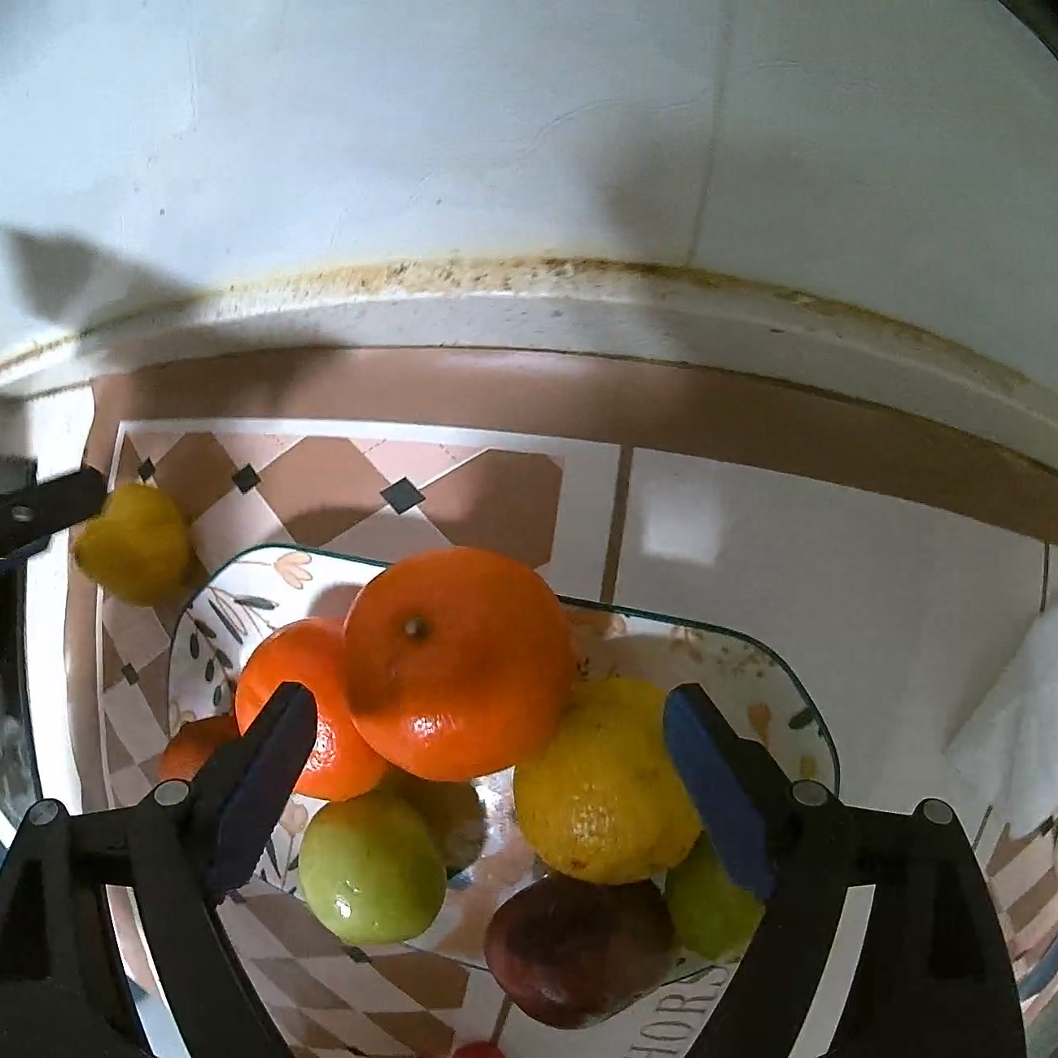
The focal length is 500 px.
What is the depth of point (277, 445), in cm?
21.5
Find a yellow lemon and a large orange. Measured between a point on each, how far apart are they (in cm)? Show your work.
Yellow lemon: pixel (602, 802), depth ≈ 11.3 cm
Large orange: pixel (457, 637), depth ≈ 11.3 cm
Offset across the image ≈ 5.6 cm
Depth offset = 11.3 - 11.3 = 0.0 cm
Total distance = √(offset across the image² + depth offset²) = √(5.6² + 0.0²) = 5.6 cm
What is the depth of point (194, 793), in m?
0.070
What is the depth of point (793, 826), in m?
0.062
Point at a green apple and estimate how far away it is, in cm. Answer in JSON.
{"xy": [371, 865], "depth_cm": 14.1}
